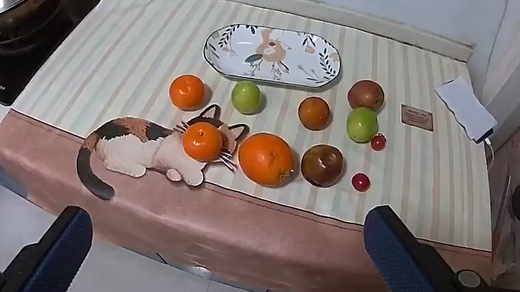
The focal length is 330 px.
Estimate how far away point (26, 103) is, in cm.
61.6
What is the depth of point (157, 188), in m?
0.51
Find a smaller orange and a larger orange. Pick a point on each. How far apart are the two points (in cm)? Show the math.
Smaller orange: pixel (201, 140), depth ≈ 51.4 cm
Larger orange: pixel (264, 155), depth ≈ 46.8 cm
Gap in the image plane ≈ 9.5 cm
Depth gap = 51.4 - 46.8 = 4.6 cm
Straight-line distance = sqrt(gap in the image plane^2 + depth gap^2) = sqrt(9.5^2 + 4.6^2) = 10.6 cm
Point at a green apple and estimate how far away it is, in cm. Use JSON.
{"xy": [360, 121], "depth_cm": 52.9}
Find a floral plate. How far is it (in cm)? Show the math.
Location: (252, 52)
Edge pixels: (204, 46), (340, 64)
Size in pixels = sqrt((340 - 204)^2 + (64 - 46)^2) = 137 px
True size ≈ 27.9 cm
Depth = focal length * true size / size in pixels = 330 * 27.9 / 137 = 67.2 cm
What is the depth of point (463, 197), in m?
0.48
